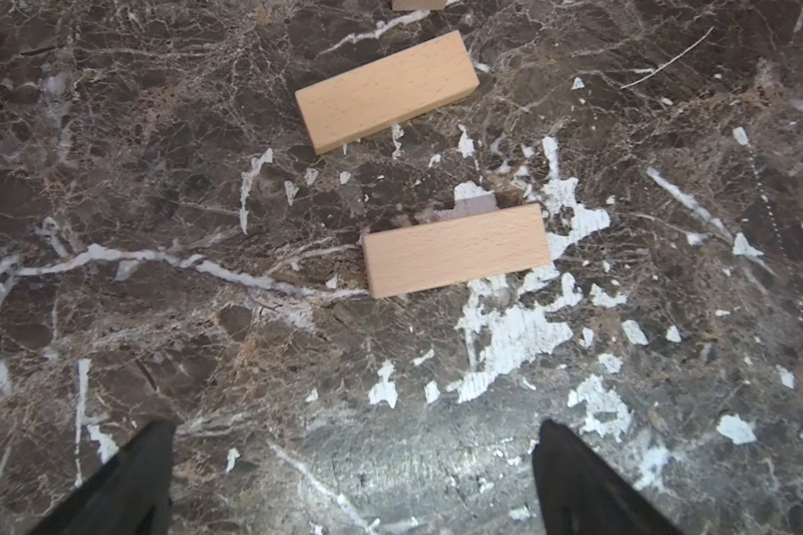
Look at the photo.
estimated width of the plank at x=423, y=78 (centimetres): 3
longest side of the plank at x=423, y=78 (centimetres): 9
